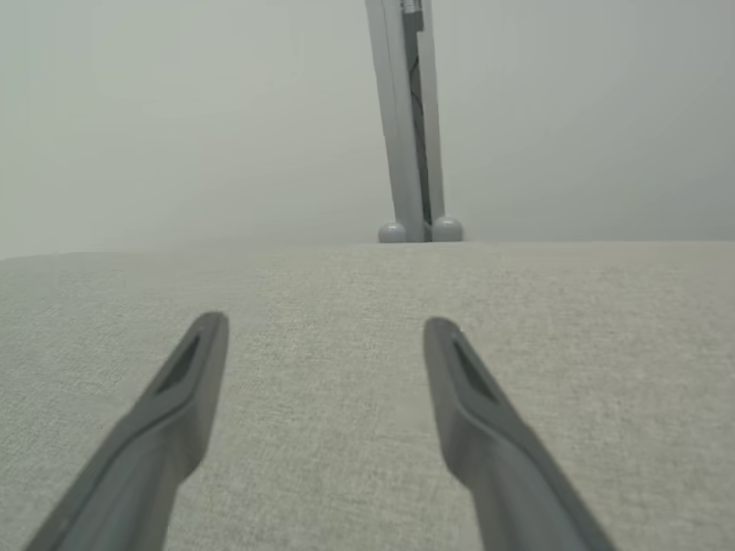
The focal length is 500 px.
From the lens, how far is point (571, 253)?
0.335 m

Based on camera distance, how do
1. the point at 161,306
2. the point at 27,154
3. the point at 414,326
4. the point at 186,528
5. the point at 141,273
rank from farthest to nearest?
the point at 27,154 → the point at 141,273 → the point at 161,306 → the point at 414,326 → the point at 186,528

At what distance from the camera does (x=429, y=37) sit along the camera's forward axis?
0.581m

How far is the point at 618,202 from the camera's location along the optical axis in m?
0.618

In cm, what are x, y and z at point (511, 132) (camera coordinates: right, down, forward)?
(16.7, -16.7, 61.0)

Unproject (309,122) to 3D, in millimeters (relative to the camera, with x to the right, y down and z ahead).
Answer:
(-76, -197, 651)

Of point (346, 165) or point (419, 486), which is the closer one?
point (419, 486)

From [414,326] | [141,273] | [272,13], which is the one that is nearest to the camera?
[414,326]

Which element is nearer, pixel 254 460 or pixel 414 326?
pixel 254 460

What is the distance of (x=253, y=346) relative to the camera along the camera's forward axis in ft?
0.913

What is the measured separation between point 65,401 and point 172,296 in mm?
112

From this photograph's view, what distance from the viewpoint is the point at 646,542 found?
158mm

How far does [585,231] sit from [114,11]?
0.664 metres

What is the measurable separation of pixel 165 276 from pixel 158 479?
35.0 cm

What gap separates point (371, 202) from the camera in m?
0.686

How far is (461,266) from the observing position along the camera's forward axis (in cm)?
33.5

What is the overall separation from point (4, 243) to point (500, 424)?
45.41 inches

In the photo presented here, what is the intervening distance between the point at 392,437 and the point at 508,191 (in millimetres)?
500

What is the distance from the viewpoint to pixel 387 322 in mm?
282

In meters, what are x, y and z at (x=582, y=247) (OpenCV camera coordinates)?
(0.141, -0.018, 0.345)

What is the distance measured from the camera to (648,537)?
0.159 metres

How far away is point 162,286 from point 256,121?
1.192 ft

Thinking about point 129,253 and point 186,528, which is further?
point 129,253
